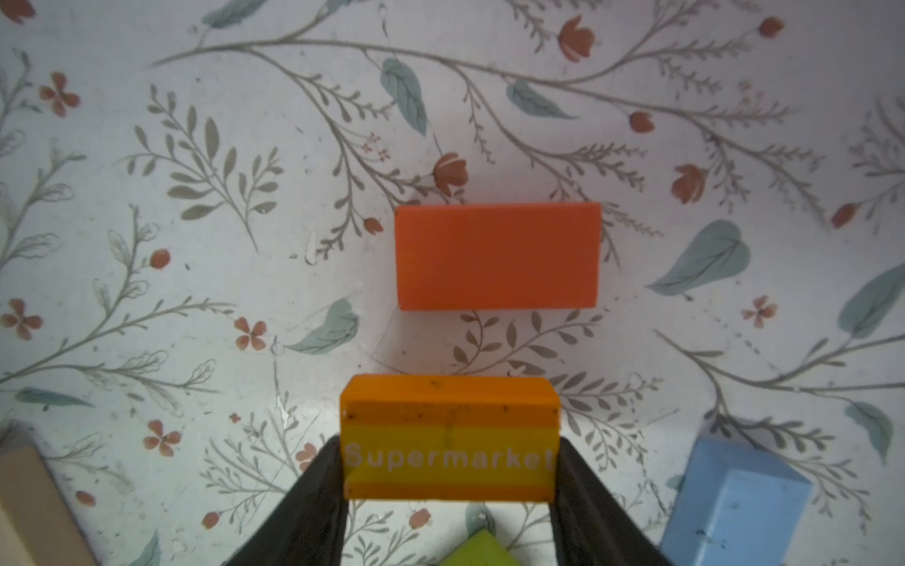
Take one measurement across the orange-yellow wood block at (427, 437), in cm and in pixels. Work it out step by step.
Real span: about 5.6 cm
Opposite edges: (340, 436), (558, 440)
Span in pixels = sqrt((558 - 340)^2 + (440 - 436)^2) = 218 px
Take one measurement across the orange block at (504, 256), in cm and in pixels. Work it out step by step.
Real span: about 5.9 cm
Opposite edges: (396, 258), (598, 255)
Span in pixels = sqrt((598 - 396)^2 + (258 - 255)^2) = 202 px
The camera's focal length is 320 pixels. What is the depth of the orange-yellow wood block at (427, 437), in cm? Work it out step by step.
Distance = focal length * real span / span in pixels = 320 * 5.6 / 218 = 8.2 cm
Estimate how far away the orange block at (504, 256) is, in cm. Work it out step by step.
Distance = focal length * real span / span in pixels = 320 * 5.9 / 202 = 9.3 cm
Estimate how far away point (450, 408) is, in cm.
8.1
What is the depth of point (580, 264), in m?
0.092
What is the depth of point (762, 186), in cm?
10.3
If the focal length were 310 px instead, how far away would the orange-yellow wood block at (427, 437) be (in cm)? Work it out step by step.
Distance = focal length * real span / span in pixels = 310 * 5.6 / 218 = 8.0 cm
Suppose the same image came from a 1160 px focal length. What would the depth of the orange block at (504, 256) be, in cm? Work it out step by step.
Distance = focal length * real span / span in pixels = 1160 * 5.9 / 202 = 33.9 cm
